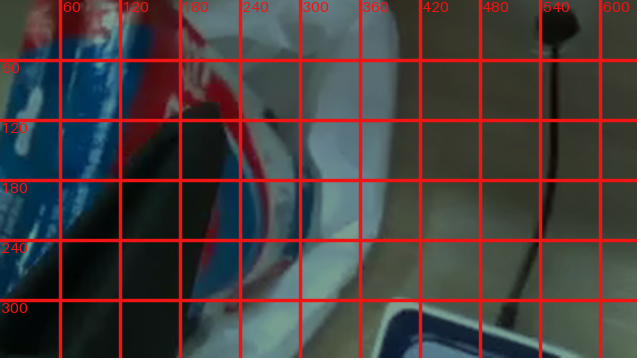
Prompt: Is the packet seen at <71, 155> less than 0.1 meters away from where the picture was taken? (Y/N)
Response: N

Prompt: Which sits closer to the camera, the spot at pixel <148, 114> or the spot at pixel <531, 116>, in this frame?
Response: The spot at pixel <148, 114> is the nearer one.

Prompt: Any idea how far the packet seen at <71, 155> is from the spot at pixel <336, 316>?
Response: I'd say 0.167 meters.

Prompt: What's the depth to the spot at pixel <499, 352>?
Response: 0.314 meters.

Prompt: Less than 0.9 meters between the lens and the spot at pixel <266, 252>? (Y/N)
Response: Y

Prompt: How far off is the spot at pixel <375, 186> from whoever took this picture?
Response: Looks like 0.372 meters.

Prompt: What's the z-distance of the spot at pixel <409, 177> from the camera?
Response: It's 0.424 meters away.

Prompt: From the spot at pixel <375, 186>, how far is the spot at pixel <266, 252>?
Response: My estimate is 0.072 meters.

